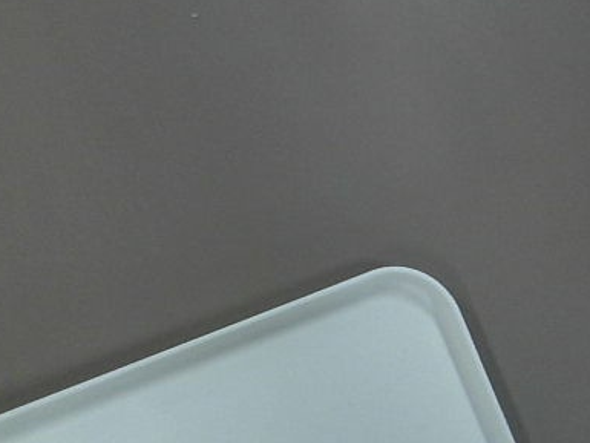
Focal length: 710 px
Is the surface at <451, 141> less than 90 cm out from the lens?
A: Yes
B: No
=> A: Yes
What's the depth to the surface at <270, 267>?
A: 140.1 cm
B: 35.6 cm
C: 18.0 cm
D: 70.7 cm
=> B: 35.6 cm
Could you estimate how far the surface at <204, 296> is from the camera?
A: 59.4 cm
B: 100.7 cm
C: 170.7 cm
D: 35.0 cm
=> D: 35.0 cm
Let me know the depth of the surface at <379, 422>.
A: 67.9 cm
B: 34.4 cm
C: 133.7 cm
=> B: 34.4 cm
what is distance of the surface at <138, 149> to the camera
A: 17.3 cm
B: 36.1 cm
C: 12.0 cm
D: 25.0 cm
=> B: 36.1 cm
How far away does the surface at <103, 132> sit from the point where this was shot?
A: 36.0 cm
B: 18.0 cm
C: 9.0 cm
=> A: 36.0 cm
